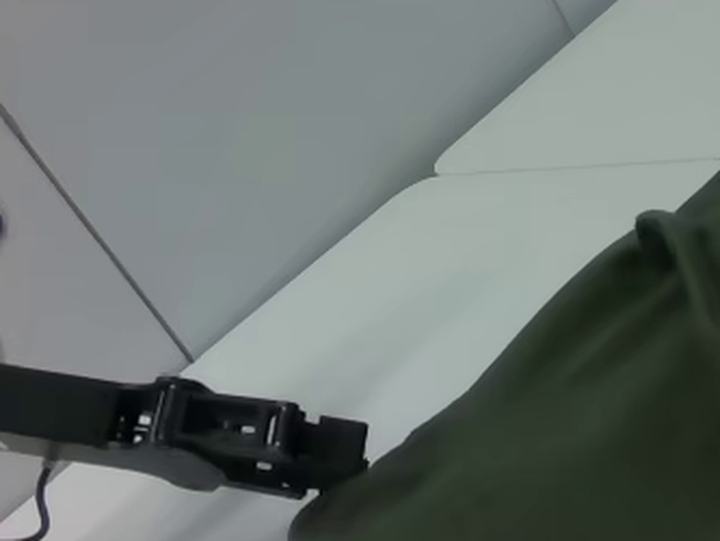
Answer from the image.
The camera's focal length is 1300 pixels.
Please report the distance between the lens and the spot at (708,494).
16.6 in
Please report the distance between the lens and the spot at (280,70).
34.9 in
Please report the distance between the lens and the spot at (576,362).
21.6 in
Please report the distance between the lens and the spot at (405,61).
36.7 in
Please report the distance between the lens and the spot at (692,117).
28.1 in
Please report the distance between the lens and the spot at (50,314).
32.4 in
